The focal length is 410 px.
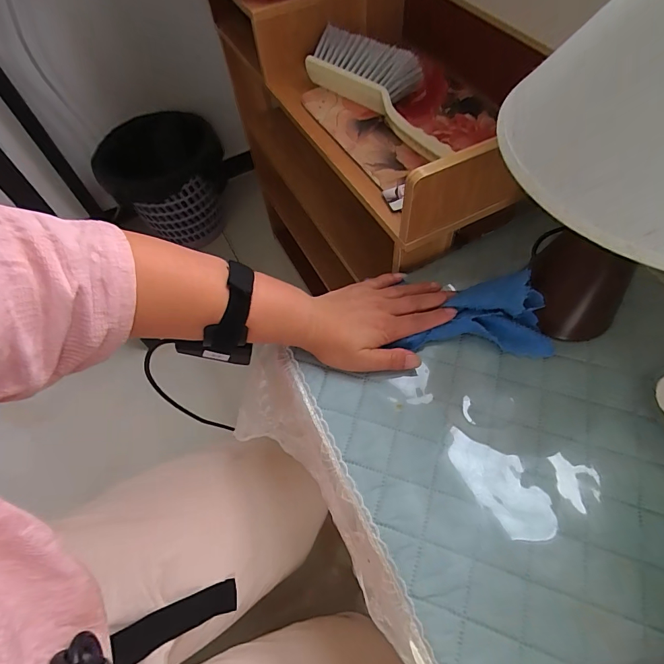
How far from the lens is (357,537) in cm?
32.5

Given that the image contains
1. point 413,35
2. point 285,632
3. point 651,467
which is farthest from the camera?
point 413,35

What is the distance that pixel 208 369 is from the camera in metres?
0.984

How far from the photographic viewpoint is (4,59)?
0.807m

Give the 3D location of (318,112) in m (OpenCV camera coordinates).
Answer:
(-0.018, -0.294, 0.548)

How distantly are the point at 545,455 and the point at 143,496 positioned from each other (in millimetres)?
414

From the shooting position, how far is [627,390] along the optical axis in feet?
1.191

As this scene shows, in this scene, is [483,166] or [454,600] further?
[483,166]

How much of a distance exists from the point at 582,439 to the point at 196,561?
1.269ft

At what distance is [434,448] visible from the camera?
350 millimetres

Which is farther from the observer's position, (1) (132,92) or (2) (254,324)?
(1) (132,92)

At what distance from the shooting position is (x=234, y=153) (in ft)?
4.034

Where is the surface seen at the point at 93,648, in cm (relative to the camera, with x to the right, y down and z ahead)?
(-15.7, 20.9, 27.0)

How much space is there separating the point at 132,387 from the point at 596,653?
3.281ft

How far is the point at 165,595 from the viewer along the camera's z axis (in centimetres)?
40.3

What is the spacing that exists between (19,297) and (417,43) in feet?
2.245

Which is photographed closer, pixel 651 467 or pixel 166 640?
pixel 651 467

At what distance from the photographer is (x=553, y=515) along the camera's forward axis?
317 millimetres

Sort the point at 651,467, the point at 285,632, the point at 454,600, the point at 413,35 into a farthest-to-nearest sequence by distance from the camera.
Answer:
the point at 413,35
the point at 285,632
the point at 651,467
the point at 454,600

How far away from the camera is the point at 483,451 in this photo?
0.349 m

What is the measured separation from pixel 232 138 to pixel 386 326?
103.1 cm

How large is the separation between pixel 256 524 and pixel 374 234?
2.034 ft

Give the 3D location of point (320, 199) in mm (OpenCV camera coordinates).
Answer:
(-25, -286, 884)
